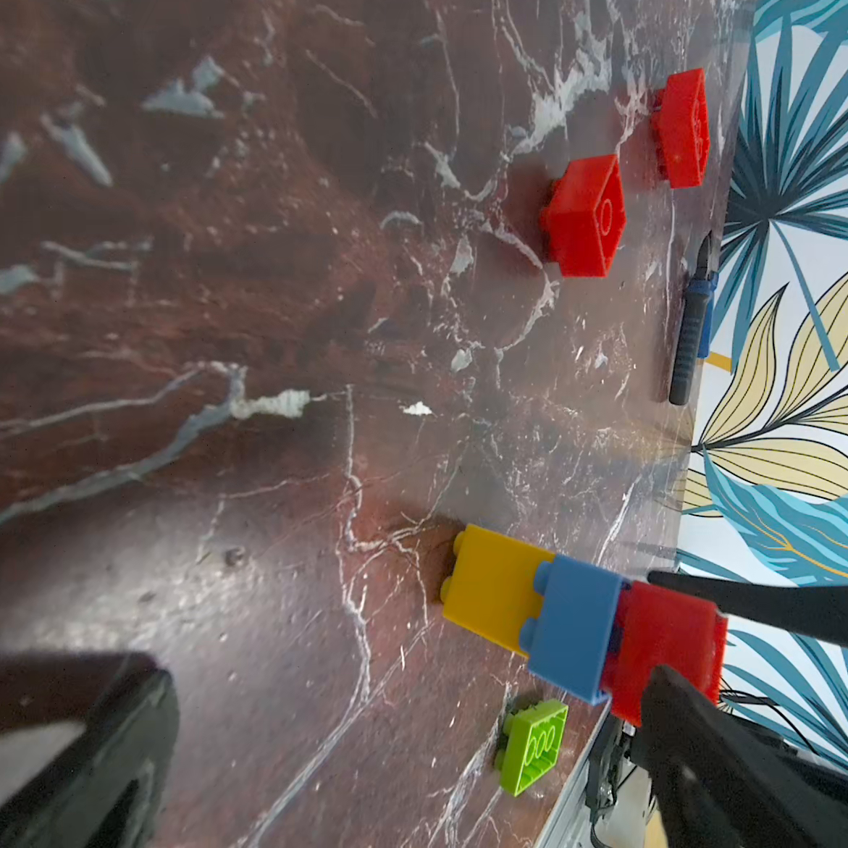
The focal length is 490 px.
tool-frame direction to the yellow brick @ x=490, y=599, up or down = down
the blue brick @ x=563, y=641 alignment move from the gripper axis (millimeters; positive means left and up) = (-42, -26)
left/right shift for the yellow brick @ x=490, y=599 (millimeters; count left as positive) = -27
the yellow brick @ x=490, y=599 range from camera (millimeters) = 164
